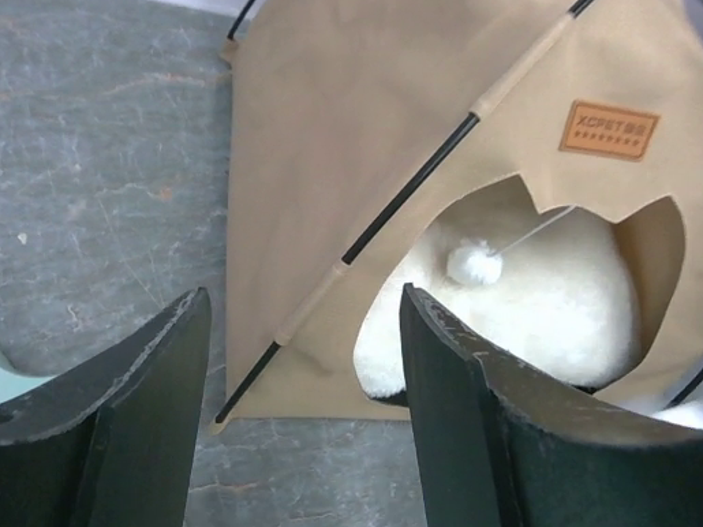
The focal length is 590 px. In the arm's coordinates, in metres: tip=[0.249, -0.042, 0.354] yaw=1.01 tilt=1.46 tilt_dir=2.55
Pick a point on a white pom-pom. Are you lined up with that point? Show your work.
White pom-pom: pixel (474, 260)
Going straight down, the gripper lands at: (180, 500)
Gap right in the image ≈ 0.190 m
Gap up in the image ≈ 0.156 m
Image right, in the arm's axes = (cos(yaw), sin(yaw)) = (cos(1.01), sin(1.01)) = (0.532, 0.847)
Image up, in the arm's axes = (-sin(yaw), cos(yaw)) = (-0.847, 0.532)
Move = gap right * image right + gap up * image up = 0.190 * (0.532, 0.847) + 0.156 * (-0.847, 0.532) = (-0.031, 0.244) m
New position = tip + move = (0.249, -0.042) + (-0.031, 0.244) = (0.218, 0.202) m
Distance to move = sqrt((-0.031)^2 + 0.244^2) = 0.246 m
Lined up (within 0.02 m)? 0.246 >= 0.02, so no
